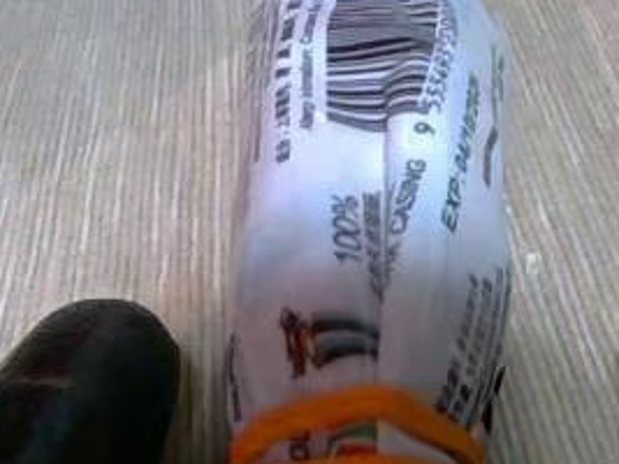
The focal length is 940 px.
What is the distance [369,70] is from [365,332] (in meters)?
0.04

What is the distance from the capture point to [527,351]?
11.1 centimetres

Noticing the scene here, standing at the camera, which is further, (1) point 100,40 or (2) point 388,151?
(1) point 100,40

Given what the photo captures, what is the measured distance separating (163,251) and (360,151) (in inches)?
1.45

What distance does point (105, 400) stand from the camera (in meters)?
0.08

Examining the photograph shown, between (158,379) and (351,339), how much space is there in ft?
0.08

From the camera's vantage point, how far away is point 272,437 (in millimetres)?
81

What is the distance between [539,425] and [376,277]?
29 mm

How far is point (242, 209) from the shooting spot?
11.4 centimetres

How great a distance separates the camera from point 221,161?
0.14 meters

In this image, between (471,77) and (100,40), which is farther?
(100,40)

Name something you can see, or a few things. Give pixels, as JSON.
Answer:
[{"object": "orange rubber band", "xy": [358, 441]}]

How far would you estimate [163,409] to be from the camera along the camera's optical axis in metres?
0.10

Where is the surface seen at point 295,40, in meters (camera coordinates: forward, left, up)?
(0.118, 0.002, 0.024)

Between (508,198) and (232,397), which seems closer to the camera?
(232,397)

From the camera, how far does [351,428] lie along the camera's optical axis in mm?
79

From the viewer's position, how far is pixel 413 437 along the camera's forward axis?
79 millimetres

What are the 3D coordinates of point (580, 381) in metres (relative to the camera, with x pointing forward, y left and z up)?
(0.107, -0.032, -0.018)
